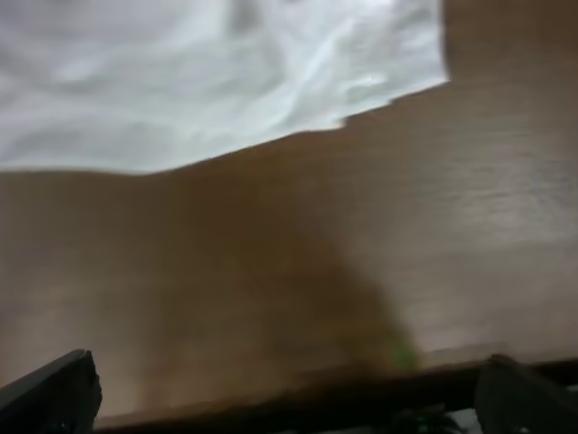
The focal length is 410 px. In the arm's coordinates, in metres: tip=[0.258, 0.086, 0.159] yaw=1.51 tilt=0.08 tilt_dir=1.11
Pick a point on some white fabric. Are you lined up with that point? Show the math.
White fabric: pixel (103, 85)
Going straight down, the gripper lands at: (268, 158)
Gap right in the image ≈ -0.089 m
Gap up in the image ≈ 0.043 m
Image right, in the arm's axes = (cos(yaw), sin(yaw)) = (cos(1.51), sin(1.51)) = (0.061, 0.998)
Image up, in the arm's axes = (-sin(yaw), cos(yaw)) = (-0.998, 0.061)
Move = gap right * image right + gap up * image up = -0.089 * (0.061, 0.998) + 0.043 * (-0.998, 0.061) = (-0.048, -0.086) m
New position = tip + move = (0.258, 0.086) + (-0.048, -0.086) = (0.210, 0.000) m
Distance to move = sqrt((-0.048)^2 + (-0.086)^2) = 0.098 m
Lined up (within 0.02 m)? 0.098 >= 0.02, so no
